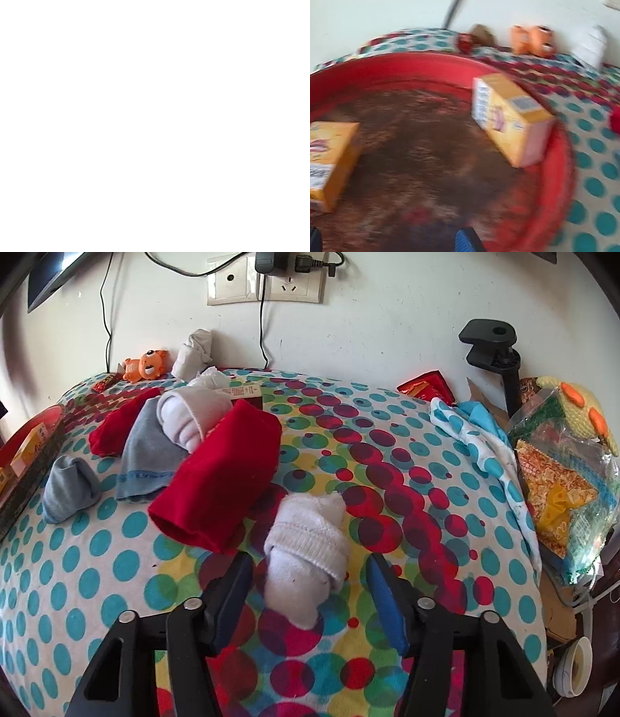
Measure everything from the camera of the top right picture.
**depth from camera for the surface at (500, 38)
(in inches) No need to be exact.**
20

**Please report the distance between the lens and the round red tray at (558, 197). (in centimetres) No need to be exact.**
18

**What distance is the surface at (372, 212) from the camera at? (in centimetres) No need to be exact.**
20

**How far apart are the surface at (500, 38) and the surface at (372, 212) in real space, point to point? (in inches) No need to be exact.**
16

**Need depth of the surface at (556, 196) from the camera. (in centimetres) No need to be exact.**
19

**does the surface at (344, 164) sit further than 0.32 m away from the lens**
no

